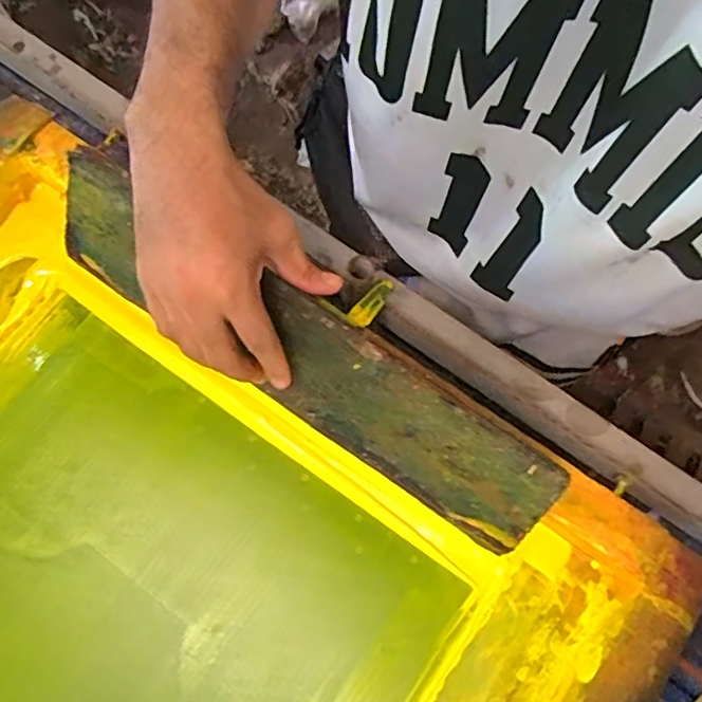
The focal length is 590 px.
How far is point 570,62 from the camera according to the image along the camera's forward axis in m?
0.24

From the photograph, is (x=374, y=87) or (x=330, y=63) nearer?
(x=374, y=87)

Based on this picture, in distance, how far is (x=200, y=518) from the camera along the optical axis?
434 millimetres

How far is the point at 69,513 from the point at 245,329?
0.694ft

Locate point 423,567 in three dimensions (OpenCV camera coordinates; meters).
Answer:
(0.053, 0.158, 0.429)

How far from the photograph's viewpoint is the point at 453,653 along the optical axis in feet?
1.36

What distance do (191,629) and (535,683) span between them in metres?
0.24

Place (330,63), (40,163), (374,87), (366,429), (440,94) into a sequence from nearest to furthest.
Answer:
(440,94) < (374,87) < (366,429) < (40,163) < (330,63)

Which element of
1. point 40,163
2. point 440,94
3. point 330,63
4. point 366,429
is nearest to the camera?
point 440,94

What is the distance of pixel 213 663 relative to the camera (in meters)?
0.41

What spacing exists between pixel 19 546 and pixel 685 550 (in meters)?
0.47

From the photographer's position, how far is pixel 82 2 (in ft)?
5.36

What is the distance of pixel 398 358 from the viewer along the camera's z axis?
0.38m

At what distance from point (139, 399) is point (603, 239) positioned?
349 mm

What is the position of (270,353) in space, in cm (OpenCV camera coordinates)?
(-5.1, 0.2, 37.4)

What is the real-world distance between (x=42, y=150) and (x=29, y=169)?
0.02 metres

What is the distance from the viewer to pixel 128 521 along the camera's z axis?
43.5cm

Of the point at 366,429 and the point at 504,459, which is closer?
the point at 504,459

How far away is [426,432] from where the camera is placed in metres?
0.39

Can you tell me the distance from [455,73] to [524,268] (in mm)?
129

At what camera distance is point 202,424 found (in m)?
0.46

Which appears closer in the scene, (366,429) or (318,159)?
(366,429)

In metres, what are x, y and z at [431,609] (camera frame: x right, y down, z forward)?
(0.058, 0.185, 0.422)
